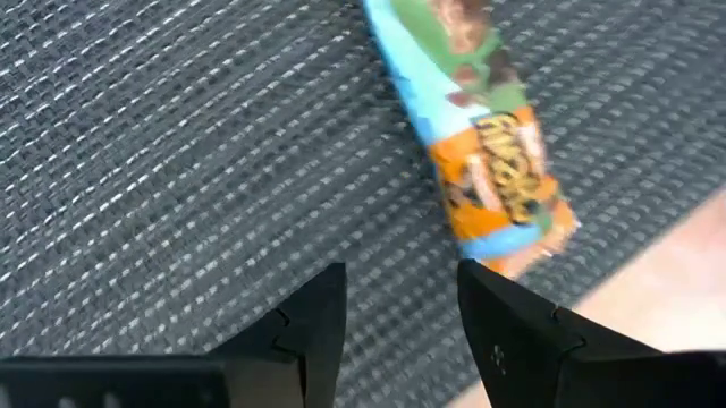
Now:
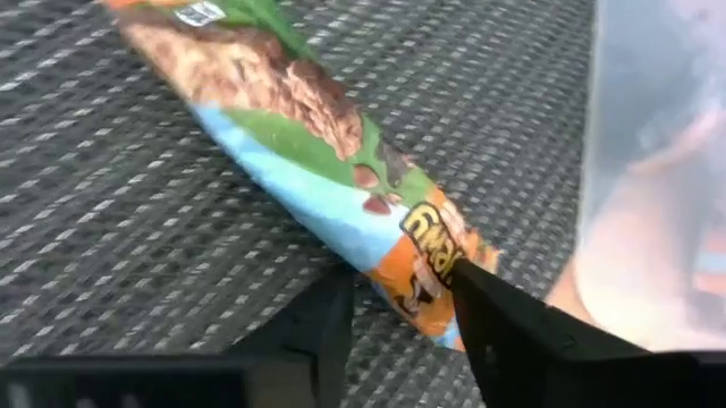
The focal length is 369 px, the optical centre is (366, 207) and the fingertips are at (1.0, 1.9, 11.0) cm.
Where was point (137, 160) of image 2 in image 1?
[325, 34]
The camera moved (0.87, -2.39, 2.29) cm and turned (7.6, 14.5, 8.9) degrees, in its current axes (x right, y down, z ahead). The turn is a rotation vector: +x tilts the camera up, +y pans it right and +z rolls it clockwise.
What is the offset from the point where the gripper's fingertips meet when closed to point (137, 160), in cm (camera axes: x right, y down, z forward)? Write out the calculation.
Same point in image 1: (325, 34)
Lens distortion: small
Corrected for the turn = (325, 34) rotated by (-7.6, -14.5, -8.9) degrees = (207, 97)
Shift in x = 207 - 137 = 70 px
Pixels from centre = 207 - 366 = -159 px
Depth = (focal length × move right - pixels from centre × move ahead) / shift = (369 × 0.87 - (-159) × 2.29) / 70 = (321.03 - (-364.11)) / 70 = 685.14 / 70 = 9.8 cm
Right of the camera = (x - centre x) × depth / focal length = (137 - 366) × 9.8 / 369 = -6.1 cm
Down from the camera = (y - centre y) × depth / focal length = (160 - 207) × 9.8 / 369 = -1.2 cm
From the fingertips = (right, down, depth) - fingertips = (-6.1, -1.2, 9.8) - (1.0, 1.9, 11.0) = (-7.1, -3.1, -1.2) cm
If I closed now, would that point be between the fingertips? no
